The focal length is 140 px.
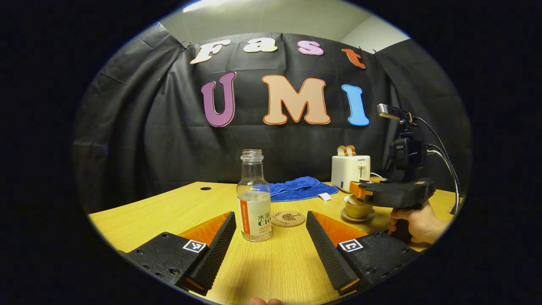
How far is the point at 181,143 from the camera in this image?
61.0 centimetres

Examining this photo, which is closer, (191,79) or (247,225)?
(247,225)

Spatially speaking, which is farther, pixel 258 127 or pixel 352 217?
pixel 258 127

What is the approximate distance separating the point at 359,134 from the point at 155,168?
1.212 metres

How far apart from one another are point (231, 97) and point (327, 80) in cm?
52.1

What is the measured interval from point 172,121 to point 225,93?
37.1 centimetres

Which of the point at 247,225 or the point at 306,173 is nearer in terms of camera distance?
the point at 247,225

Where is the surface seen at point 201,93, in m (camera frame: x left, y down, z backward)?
(0.375, -0.378, -0.595)

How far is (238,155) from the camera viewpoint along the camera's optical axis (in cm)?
62.6

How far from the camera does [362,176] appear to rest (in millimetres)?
420

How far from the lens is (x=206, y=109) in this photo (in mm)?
595

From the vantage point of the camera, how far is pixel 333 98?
604mm

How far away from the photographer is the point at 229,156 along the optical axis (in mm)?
626

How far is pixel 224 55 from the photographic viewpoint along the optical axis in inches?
23.11

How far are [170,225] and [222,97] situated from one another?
619mm

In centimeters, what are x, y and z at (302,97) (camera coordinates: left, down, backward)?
(-15.3, -31.9, -59.5)

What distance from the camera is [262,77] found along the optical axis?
58.8 cm

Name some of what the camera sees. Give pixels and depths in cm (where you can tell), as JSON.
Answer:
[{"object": "uncapped water bottle", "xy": [254, 199]}, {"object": "table", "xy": [148, 215]}, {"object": "coaster", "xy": [287, 218], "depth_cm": 29.7}]
